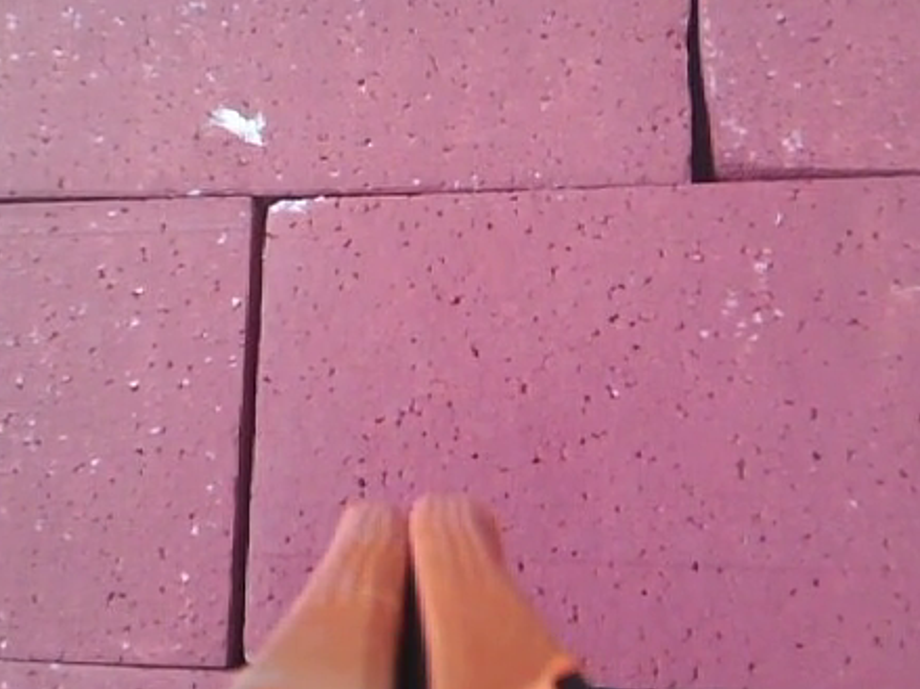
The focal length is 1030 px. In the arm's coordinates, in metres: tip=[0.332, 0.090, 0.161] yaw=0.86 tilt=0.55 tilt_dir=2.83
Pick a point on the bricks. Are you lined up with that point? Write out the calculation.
Bricks: pixel (673, 409)
Where the gripper would land: (528, 518)
Gap right in the image ≈ 0.034 m
Gap up in the image ≈ 0.025 m
Image right, in the arm's axes = (cos(yaw), sin(yaw)) = (cos(0.86), sin(0.86)) = (0.652, 0.758)
Image up, in the arm's axes = (-sin(yaw), cos(yaw)) = (-0.758, 0.652)
Move = gap right * image right + gap up * image up = 0.034 * (0.652, 0.758) + 0.025 * (-0.758, 0.652) = (0.003, 0.042) m
Goal = tip + move = (0.332, 0.090) + (0.003, 0.042) = (0.335, 0.132) m
Length of the move = sqrt(0.003^2 + 0.042^2) = 0.042 m
Lined up (within 0.02 m)? 0.042 >= 0.02, so no
